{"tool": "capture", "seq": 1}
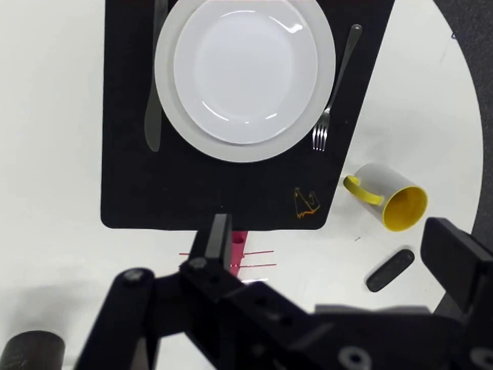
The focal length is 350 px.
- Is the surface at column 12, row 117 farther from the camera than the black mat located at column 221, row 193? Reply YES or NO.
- NO
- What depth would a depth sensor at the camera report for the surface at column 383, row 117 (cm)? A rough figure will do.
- 57 centimeters
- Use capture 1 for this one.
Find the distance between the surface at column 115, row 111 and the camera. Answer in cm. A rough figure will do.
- 45 centimeters
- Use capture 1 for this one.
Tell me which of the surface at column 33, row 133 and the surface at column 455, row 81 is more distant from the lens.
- the surface at column 455, row 81
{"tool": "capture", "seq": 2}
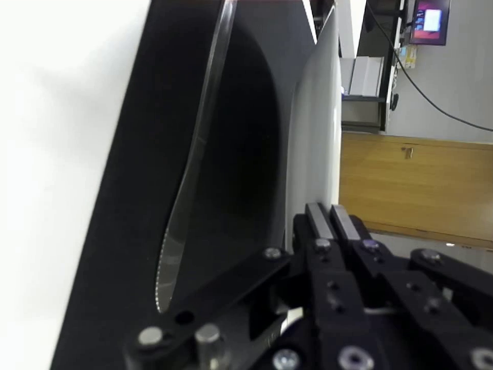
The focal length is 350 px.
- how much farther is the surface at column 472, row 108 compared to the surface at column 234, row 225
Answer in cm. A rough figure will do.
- 327 centimeters
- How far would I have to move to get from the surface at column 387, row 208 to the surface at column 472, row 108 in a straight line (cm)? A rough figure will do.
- 133 centimeters
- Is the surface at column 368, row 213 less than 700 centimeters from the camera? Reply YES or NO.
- YES
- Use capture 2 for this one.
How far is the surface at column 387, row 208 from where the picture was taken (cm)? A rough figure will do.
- 365 centimeters
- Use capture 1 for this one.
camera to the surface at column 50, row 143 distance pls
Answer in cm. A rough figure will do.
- 45 centimeters
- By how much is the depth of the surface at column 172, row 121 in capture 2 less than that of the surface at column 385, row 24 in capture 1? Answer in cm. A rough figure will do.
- 31 centimeters
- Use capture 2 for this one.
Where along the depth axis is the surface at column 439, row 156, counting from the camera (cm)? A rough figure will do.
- 351 centimeters
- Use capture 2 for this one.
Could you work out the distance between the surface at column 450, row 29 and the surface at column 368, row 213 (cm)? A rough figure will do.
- 212 centimeters
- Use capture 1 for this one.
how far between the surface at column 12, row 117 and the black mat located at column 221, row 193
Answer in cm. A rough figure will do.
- 28 centimeters
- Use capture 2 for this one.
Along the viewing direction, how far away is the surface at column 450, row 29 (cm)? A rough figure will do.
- 364 centimeters
